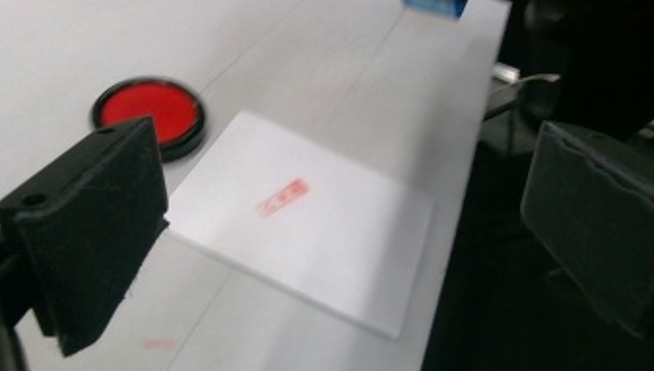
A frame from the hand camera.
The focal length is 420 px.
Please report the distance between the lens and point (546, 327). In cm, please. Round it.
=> 24
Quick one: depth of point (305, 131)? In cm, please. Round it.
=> 30
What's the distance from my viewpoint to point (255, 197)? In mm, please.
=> 254
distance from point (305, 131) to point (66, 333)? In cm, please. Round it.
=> 24
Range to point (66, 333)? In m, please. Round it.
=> 0.07
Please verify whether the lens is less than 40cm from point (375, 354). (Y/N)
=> Y
